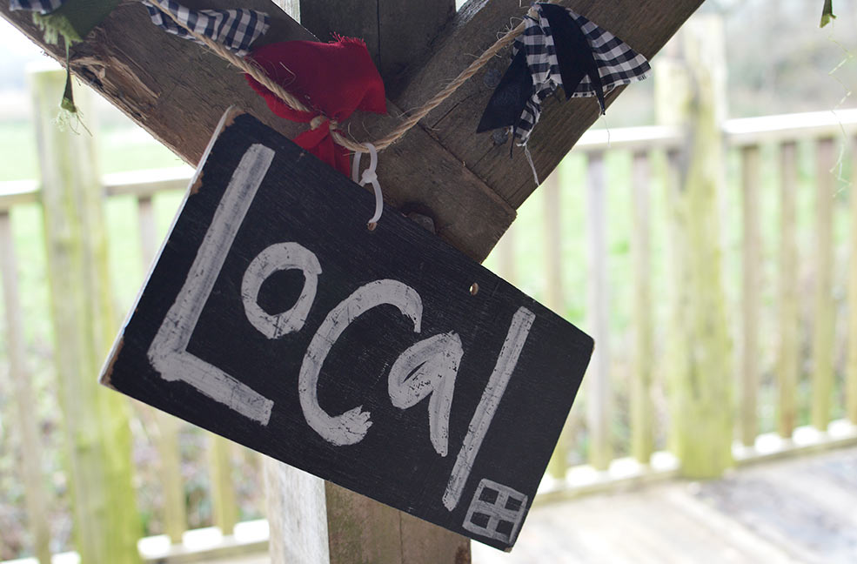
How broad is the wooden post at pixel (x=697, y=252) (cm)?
13.0
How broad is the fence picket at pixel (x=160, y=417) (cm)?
5.2
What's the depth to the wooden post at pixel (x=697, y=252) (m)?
3.164
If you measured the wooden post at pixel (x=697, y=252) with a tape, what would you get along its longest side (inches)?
47.9
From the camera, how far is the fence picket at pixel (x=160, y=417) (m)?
2.860
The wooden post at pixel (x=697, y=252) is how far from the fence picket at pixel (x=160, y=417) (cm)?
144.6
